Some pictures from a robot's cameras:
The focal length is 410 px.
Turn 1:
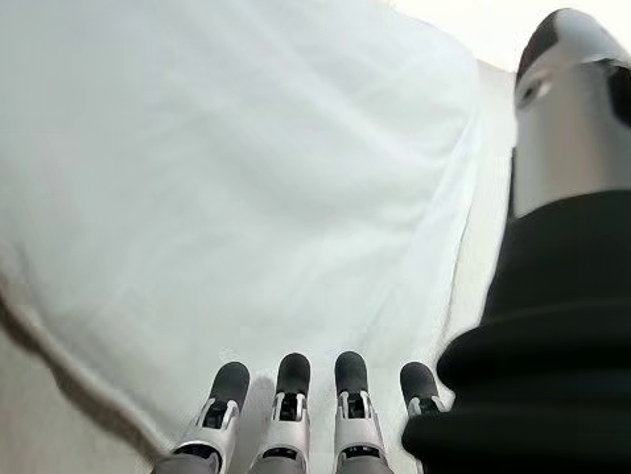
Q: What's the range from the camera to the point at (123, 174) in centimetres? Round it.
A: approximately 30 centimeters
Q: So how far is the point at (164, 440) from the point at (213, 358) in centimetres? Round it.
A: approximately 6 centimeters
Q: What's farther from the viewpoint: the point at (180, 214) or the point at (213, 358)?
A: the point at (180, 214)
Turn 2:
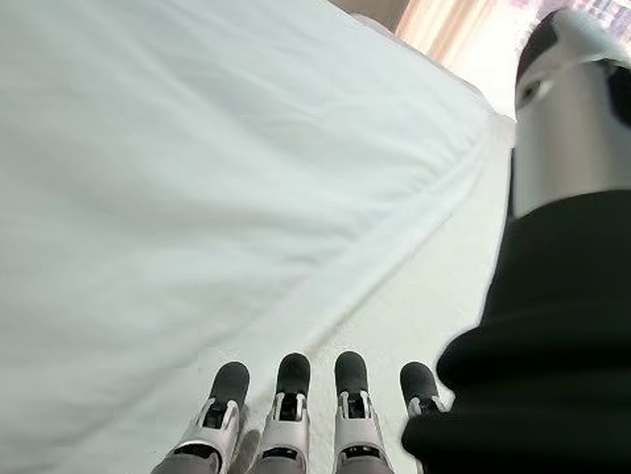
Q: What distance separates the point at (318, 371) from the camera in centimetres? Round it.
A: approximately 28 centimeters
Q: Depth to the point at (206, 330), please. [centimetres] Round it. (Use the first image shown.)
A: approximately 27 centimeters
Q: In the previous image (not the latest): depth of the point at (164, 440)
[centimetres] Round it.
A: approximately 25 centimeters
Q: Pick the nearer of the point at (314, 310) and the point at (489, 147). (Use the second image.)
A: the point at (314, 310)
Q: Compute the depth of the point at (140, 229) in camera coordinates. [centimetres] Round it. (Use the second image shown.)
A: approximately 31 centimeters
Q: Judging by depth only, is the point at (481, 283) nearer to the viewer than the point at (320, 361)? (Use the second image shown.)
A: no
